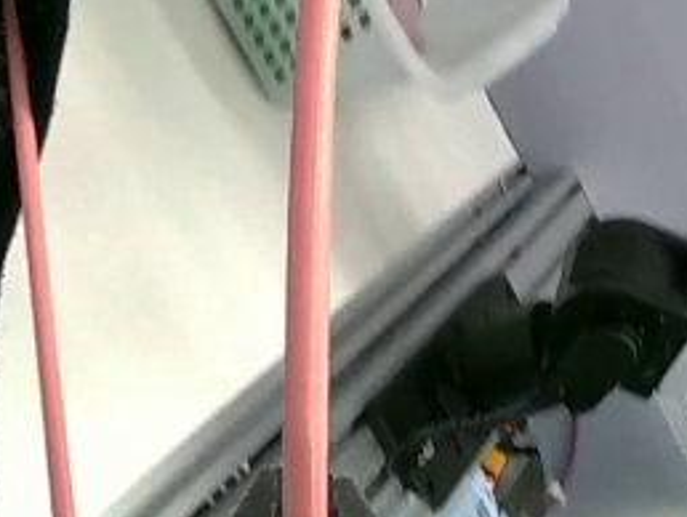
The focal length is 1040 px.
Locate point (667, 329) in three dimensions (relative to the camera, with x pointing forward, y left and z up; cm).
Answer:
(50.9, -15.8, -3.5)

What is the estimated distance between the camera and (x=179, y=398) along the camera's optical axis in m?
0.448

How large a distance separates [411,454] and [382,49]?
21.0 centimetres

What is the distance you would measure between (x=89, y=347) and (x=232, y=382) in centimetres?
8.1

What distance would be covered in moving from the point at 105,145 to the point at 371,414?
0.192 m

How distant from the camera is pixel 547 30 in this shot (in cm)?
63.5

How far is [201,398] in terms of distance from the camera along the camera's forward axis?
1.504 ft

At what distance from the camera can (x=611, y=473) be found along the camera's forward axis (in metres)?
0.747

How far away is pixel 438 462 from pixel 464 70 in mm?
209

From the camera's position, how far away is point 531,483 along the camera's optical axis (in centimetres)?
64.0

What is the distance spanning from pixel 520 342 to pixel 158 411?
0.223 meters

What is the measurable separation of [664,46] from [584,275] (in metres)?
0.350

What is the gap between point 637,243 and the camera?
54.0cm

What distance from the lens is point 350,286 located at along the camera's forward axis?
0.577 m

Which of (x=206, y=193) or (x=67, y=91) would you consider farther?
(x=206, y=193)

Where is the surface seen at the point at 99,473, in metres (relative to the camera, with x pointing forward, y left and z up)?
(0.401, 0.096, -0.084)

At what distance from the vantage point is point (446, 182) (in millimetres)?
706

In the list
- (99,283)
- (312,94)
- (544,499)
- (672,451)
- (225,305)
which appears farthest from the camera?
(672,451)

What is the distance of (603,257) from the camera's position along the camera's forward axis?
538 mm

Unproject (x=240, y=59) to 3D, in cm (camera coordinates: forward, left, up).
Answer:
(56.9, 5.6, 10.6)

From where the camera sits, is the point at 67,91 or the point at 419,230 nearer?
the point at 67,91

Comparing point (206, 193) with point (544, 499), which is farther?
point (544, 499)

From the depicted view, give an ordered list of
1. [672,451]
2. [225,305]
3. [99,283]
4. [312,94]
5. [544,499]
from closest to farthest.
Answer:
[312,94] < [99,283] < [225,305] < [544,499] < [672,451]
